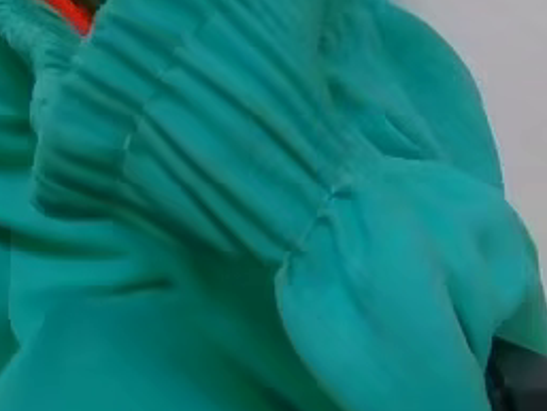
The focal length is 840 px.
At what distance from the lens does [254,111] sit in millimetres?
76

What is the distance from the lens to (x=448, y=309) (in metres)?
0.069

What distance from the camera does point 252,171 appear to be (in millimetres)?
76

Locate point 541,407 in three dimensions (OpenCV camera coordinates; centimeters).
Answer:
(2.2, 1.7, 6.6)

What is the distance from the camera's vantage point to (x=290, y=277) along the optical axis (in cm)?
7.2

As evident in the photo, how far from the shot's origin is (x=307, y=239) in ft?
0.241

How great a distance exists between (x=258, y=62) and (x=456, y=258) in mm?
25

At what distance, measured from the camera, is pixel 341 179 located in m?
0.076

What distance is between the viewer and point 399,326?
67 millimetres

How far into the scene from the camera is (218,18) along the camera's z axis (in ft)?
0.254

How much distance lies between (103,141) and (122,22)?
0.034 ft

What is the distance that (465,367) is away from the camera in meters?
0.066

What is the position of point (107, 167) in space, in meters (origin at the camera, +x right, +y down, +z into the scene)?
(-0.014, -0.003, 0.078)

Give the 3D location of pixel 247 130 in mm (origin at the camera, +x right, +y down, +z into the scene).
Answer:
(-2, -6, 76)
